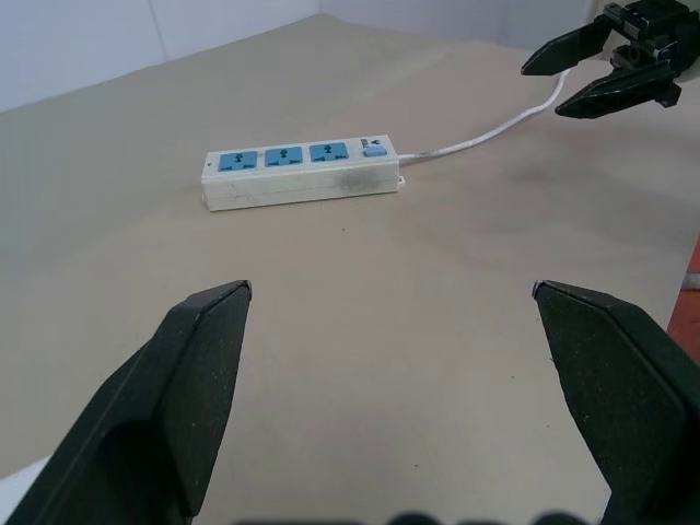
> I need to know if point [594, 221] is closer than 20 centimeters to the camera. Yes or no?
No
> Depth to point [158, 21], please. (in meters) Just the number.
0.667
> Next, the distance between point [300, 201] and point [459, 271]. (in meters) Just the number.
0.155
